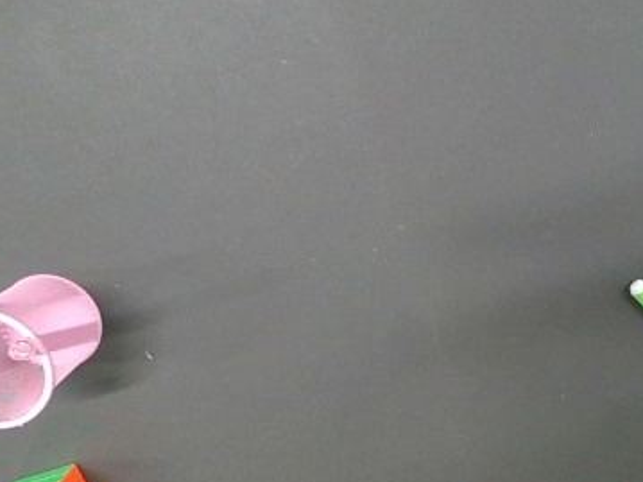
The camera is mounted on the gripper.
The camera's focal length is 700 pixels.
Question: What's the distance from my viewpoint to the spot at pixel column 117, row 309? A rough figure will do.
Answer: About 580 mm.

Question: Range to the spot at pixel column 579, row 393? A rough figure will do.
Answer: About 558 mm.

Question: Kindly provide the distance between the spot at pixel column 509, row 97 and the spot at pixel column 117, row 309. A rough figure will do.
Answer: About 350 mm.

Question: What's the distance from my viewpoint to the spot at pixel column 43, row 92? A rough figure will do.
Answer: About 544 mm.

Question: Looking at this photo, what's the depth of the spot at pixel column 25, row 58? A rough figure will do.
Answer: About 540 mm.

Question: is the camera less than 290 mm away from the spot at pixel column 353, row 217
Answer: No.

Question: Checking: how far is the spot at pixel column 579, row 393 from the spot at pixel column 353, row 217? A rough figure will do.
Answer: About 241 mm.

